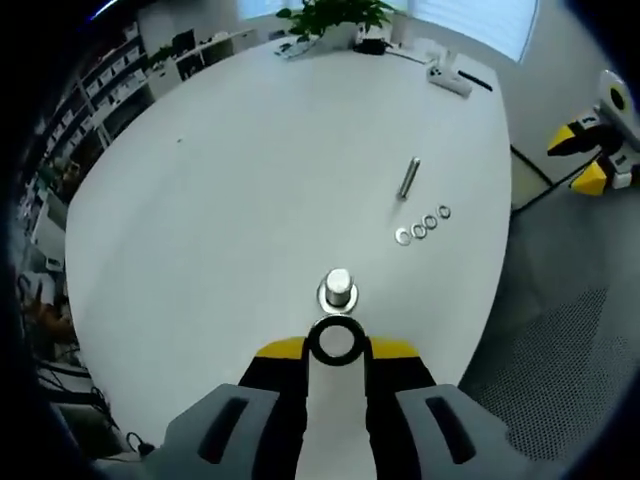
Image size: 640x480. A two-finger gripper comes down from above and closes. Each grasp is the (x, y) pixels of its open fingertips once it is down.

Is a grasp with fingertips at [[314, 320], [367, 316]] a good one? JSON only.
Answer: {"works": false, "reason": "slips"}

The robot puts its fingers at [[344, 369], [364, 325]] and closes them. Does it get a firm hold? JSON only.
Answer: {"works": false, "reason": "misses"}

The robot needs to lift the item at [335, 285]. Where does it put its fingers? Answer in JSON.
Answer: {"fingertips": [[313, 288], [362, 292]]}

